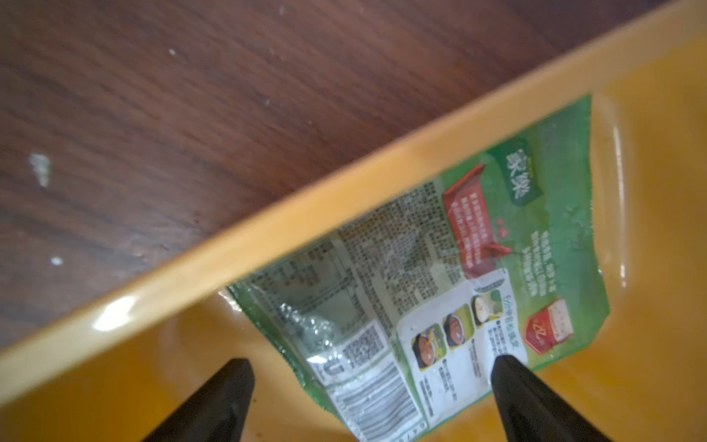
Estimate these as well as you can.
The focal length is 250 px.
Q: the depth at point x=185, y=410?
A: About 0.071 m
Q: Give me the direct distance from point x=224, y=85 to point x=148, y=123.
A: About 0.027 m
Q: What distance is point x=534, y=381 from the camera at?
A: About 0.071 m
